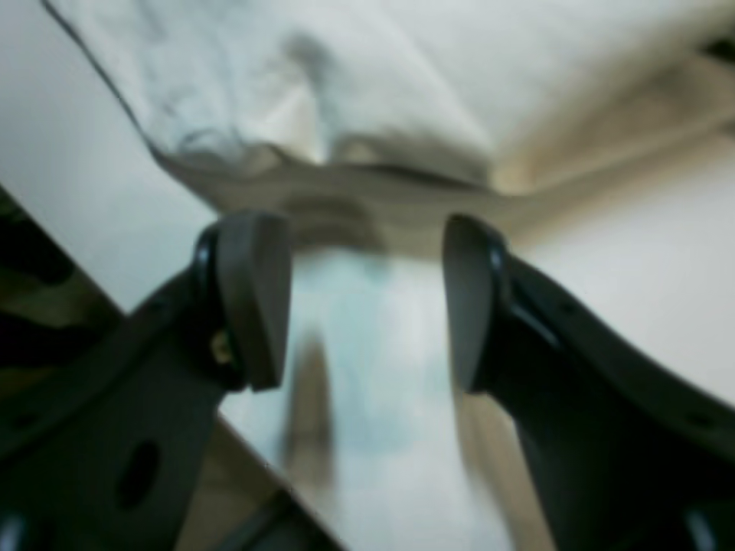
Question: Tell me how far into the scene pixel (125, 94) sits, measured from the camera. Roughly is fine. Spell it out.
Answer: One hundred seventy-five millimetres.

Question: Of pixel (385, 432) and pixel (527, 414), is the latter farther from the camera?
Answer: Nope.

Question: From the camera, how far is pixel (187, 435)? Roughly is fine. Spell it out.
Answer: Eighty millimetres.

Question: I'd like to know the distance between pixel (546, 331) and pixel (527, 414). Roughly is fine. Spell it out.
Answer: Twenty millimetres.

